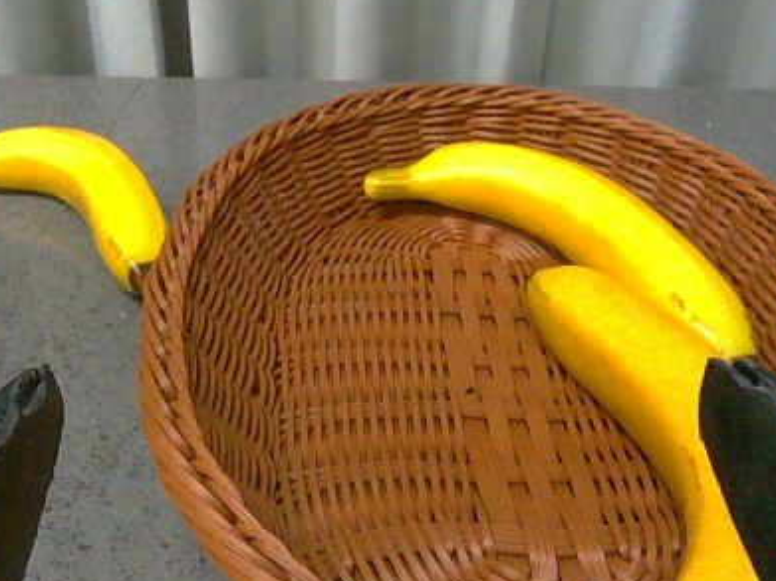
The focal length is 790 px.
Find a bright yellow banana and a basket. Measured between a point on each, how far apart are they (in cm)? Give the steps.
Bright yellow banana: pixel (554, 197), depth ≈ 37.3 cm
Basket: pixel (403, 482), depth ≈ 27.1 cm
Difference across the image ≈ 13.1 cm
Depth difference = 37.3 - 27.1 = 10.2 cm
Total distance = √(difference across the image² + depth difference²) = √(13.1² + 10.2²) = 16.6 cm
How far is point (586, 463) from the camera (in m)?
0.28
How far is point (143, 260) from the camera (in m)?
0.36
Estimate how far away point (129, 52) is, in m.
0.64
